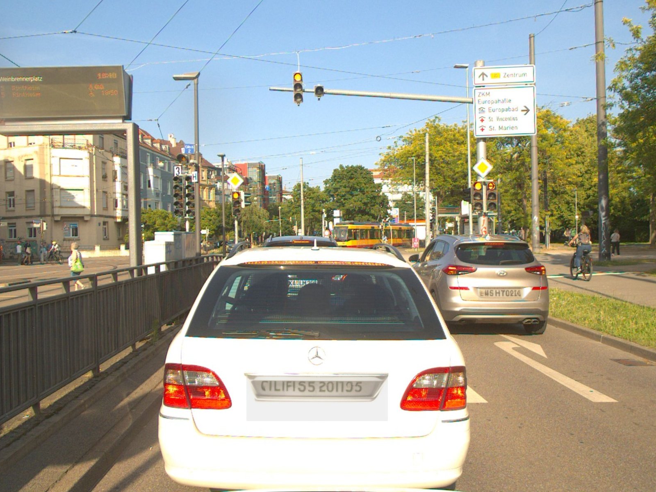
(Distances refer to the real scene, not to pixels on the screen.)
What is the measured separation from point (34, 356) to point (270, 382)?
7.75 feet

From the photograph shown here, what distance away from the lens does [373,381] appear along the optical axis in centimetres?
332

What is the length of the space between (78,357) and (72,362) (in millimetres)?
184

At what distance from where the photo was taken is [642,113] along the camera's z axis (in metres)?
26.7

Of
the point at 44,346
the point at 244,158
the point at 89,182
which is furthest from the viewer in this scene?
the point at 89,182

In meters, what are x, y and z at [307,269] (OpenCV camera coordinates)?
(-0.11, 0.12, 3.67)

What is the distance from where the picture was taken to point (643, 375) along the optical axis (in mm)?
7865

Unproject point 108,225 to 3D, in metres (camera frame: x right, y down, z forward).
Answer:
(-26.28, -2.38, 78.91)

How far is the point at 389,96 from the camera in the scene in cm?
1925

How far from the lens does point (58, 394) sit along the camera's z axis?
5.34m

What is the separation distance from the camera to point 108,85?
8320 millimetres

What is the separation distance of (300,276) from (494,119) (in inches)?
657

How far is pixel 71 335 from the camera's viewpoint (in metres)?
5.59

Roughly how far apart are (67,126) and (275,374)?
246 inches

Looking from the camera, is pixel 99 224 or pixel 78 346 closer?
pixel 78 346

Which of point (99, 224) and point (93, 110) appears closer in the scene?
point (93, 110)

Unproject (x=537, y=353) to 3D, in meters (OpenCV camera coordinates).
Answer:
(2.96, 1.44, 9.41)

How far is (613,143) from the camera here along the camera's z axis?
2506 centimetres

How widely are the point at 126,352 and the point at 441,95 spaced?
46.0 feet

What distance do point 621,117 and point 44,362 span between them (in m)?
21.9

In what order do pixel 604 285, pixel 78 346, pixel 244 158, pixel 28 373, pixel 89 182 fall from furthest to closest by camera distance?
1. pixel 89 182
2. pixel 244 158
3. pixel 604 285
4. pixel 78 346
5. pixel 28 373

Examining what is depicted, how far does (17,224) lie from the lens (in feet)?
245

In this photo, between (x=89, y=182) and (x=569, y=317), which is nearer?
(x=569, y=317)
